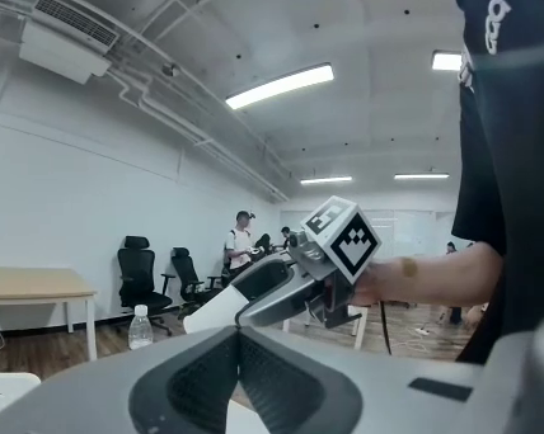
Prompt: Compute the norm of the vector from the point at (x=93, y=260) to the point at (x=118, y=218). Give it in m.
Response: approx. 0.62 meters

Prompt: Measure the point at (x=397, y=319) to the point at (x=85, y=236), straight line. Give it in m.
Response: approx. 5.00 meters

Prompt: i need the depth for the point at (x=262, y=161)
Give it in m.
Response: approx. 5.05 meters

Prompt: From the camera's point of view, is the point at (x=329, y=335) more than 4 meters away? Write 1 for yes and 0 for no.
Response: 0

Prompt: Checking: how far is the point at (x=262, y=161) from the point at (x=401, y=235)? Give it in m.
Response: approx. 4.03 meters

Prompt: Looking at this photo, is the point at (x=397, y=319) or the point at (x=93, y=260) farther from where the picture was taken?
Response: the point at (x=397, y=319)

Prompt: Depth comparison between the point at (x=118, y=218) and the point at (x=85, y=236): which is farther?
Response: the point at (x=118, y=218)

